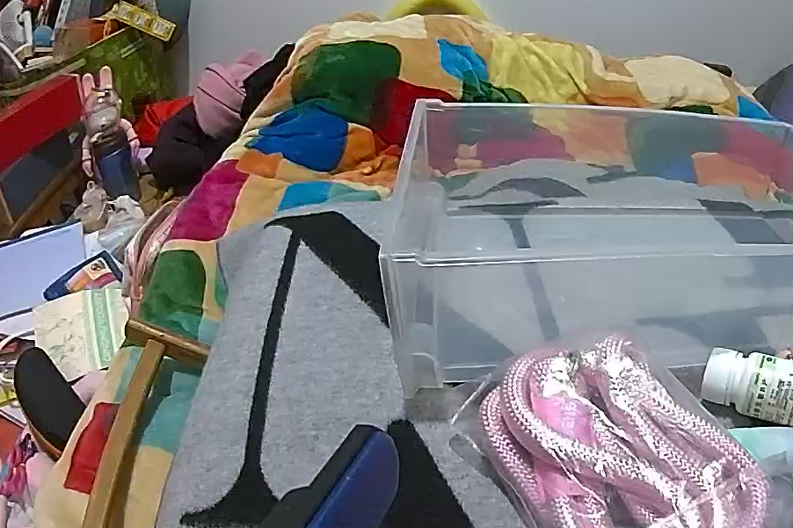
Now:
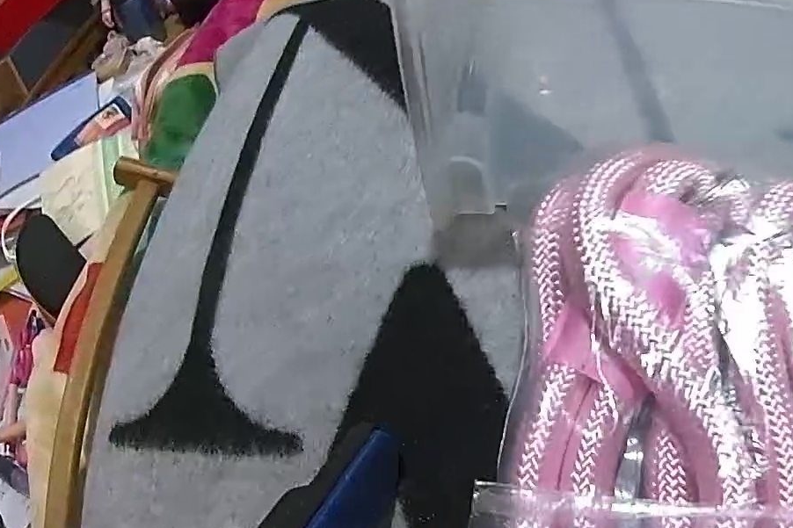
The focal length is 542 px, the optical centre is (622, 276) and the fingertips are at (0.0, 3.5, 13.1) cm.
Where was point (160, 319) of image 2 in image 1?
[217, 446]
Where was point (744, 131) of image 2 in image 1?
[611, 321]
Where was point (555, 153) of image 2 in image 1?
[480, 346]
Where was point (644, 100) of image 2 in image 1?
[542, 309]
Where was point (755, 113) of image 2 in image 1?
[619, 311]
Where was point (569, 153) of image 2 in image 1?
[489, 346]
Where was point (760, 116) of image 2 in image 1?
[623, 312]
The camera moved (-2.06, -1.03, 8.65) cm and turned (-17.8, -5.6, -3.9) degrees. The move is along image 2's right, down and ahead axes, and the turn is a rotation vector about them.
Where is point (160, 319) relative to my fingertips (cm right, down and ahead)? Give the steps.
In image 1: (217, 446)
Lens distortion: large, but it mostly cancels out here
With the camera's turn undone = (217, 446) rotated by (17.8, 5.6, 3.9) degrees = (303, 244)
Shift in x = 303 − 160 = 143 px
Pixels from centre = 303 − 622 = -319 px
Depth = (focal length × move right − pixels from centre × move ahead) ÷ shift = (542 × (-2.06) − (-319) × 8.65) ÷ 143 = (-1116.52 − (-2759.35)) ÷ 143 = 1642.83 ÷ 143 = 11.5 cm
Right of the camera ≈ -13.5 cm
Down from the camera ≈ 1.2 cm
Offset = (right, down, depth) − fingertips = (-13.5, 1.2, 11.5) − (0.0, 3.5, 13.1) = (-13.5, -2.3, -1.6) cm
Between the fingers? no
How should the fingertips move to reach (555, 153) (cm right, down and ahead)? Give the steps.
In image 1: (480, 346)
Lens distortion: too large to triangulate
Depth ≈ 13.7 cm
Right of the camera = (x − centre x) × depth ÷ focal length = (555 − 622) × 13.7 ÷ 542 = -1.7 cm
Down from the camera = (y − centre y) × depth ÷ focal length = (153 − 276) × 13.7 ÷ 542 = -3.1 cm
Offset = (right, down, depth) − fingertips = (-1.7, -3.1, 13.7) − (0.0, 3.5, 13.1) = (-1.7, -6.6, 0.6) cm
Between the fingers? no
